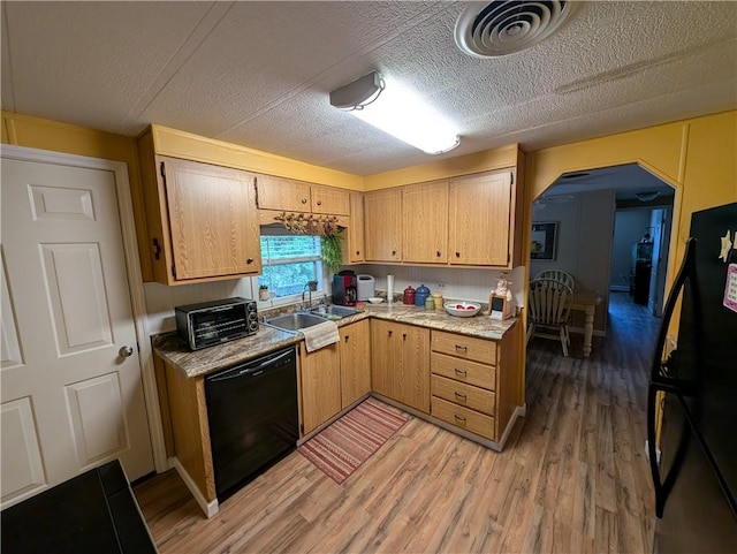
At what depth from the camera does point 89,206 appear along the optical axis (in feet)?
5.65

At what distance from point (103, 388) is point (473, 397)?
256cm

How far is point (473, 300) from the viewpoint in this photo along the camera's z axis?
2842mm

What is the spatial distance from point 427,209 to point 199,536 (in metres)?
2.79

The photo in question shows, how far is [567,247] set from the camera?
5.01m

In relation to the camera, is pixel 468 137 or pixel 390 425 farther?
pixel 390 425

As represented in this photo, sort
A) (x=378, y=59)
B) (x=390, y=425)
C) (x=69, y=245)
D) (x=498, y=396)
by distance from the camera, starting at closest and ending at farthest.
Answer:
1. (x=378, y=59)
2. (x=69, y=245)
3. (x=498, y=396)
4. (x=390, y=425)

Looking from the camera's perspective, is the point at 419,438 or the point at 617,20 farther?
the point at 419,438

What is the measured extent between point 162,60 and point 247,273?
52.3 inches

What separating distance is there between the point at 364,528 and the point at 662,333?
5.80ft

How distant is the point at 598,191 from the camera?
464 cm

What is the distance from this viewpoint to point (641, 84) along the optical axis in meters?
1.35

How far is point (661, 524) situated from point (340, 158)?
2783 mm

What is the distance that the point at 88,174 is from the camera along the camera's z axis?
5.59 ft

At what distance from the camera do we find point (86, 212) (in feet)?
5.63

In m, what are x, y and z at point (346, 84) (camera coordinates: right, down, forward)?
(-0.10, -0.86, 1.28)

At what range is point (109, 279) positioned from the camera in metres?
1.82

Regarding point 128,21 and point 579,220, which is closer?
point 128,21

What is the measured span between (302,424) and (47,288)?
5.96 ft

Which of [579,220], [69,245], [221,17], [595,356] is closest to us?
[221,17]

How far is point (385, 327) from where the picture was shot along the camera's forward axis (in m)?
2.71

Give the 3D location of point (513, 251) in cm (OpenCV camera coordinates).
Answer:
(114, -20, 226)

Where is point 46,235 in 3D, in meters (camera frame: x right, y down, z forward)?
(-1.80, -0.23, 1.59)
